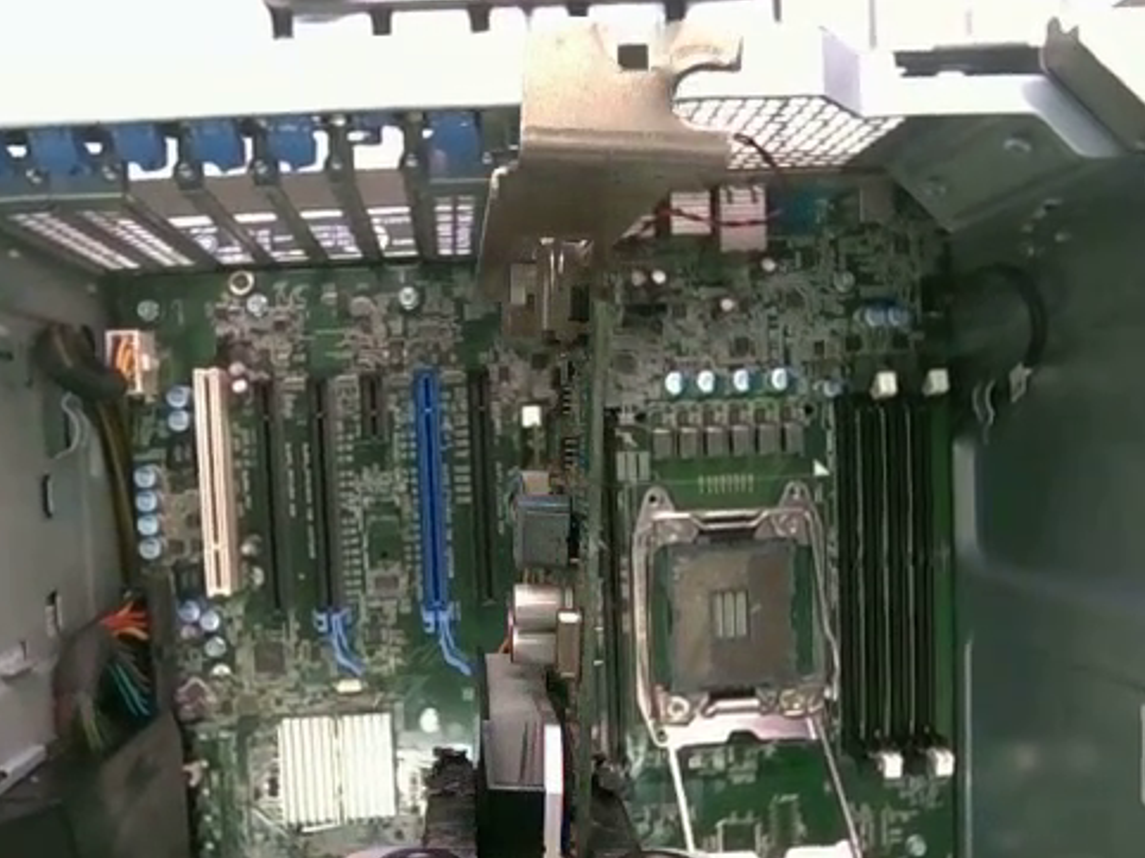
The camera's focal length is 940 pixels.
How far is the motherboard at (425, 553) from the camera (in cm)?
36.9
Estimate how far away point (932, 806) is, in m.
0.38
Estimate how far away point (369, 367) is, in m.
0.36
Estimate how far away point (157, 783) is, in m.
0.32
